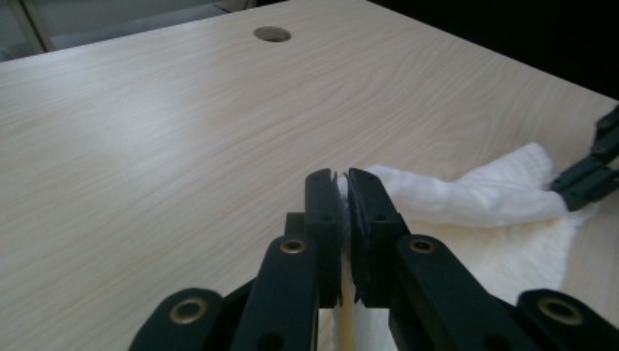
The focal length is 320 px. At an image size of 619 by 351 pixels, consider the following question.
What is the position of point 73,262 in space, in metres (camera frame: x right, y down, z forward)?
(-0.132, 0.048, 0.176)

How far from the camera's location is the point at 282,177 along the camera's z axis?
0.791ft

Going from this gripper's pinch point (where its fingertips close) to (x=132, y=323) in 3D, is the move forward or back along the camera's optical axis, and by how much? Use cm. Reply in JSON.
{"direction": "forward", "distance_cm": 4.5}

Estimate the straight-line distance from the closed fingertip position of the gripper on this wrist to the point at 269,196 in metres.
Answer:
0.120

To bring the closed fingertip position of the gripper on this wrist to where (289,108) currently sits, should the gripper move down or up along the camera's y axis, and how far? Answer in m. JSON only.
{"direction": "up", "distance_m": 0.072}

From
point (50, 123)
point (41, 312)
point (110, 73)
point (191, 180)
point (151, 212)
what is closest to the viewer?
point (41, 312)

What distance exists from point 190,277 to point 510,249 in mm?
209

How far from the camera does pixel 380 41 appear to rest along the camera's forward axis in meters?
0.448

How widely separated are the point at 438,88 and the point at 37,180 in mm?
386

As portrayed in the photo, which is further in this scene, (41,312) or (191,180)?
(191,180)

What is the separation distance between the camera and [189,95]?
11.79 inches

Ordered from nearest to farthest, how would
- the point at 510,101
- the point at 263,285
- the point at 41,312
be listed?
the point at 263,285 → the point at 41,312 → the point at 510,101

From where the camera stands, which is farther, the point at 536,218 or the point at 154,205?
the point at 536,218

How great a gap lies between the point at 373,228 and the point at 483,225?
0.613ft

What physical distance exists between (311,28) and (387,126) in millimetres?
225

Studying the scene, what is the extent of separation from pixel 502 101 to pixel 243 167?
0.317 meters

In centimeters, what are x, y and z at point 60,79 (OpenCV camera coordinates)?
(-23.1, -8.9, 29.1)

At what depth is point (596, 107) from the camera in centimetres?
39.0

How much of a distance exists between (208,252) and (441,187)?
15.6cm

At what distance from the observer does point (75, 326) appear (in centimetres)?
15.4

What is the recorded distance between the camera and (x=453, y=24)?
778 millimetres

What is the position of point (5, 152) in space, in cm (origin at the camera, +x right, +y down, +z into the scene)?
(-21.6, -1.6, 22.4)

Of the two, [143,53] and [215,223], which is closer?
[215,223]

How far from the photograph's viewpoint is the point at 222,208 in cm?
21.4

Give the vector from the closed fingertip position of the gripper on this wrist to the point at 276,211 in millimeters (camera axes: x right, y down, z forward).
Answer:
(-32, 17, 105)

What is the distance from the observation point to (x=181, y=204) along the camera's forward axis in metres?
0.212

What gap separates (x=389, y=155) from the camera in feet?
0.903
